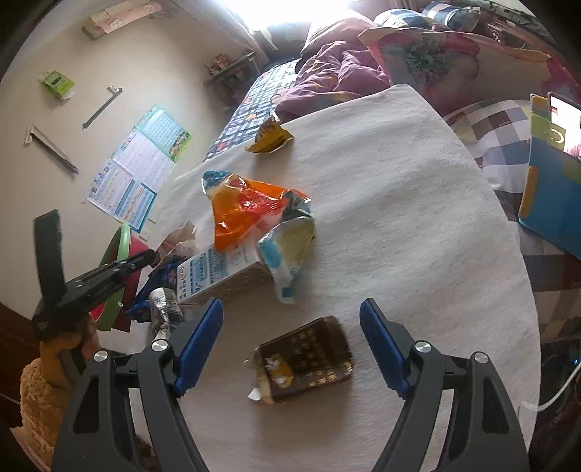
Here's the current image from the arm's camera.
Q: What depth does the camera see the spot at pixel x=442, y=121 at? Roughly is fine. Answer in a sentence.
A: The spot at pixel x=442, y=121 sits 210mm from the camera.
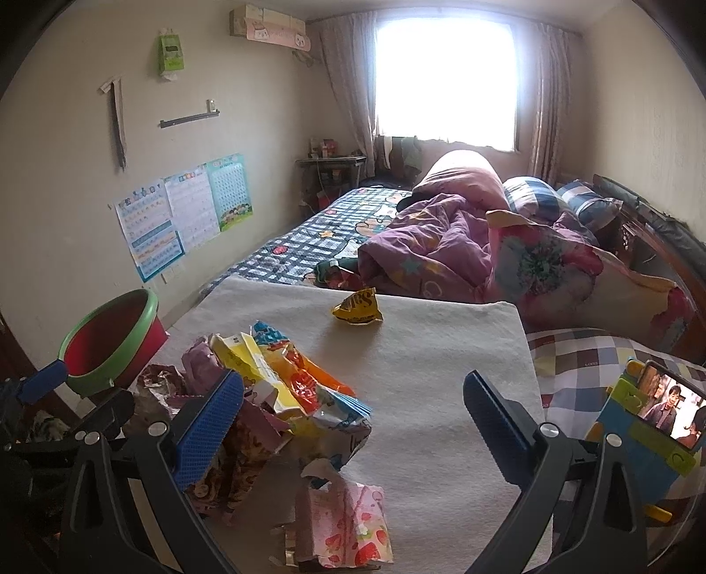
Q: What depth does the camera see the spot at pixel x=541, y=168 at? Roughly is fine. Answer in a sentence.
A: The spot at pixel x=541, y=168 sits 1882mm from the camera.
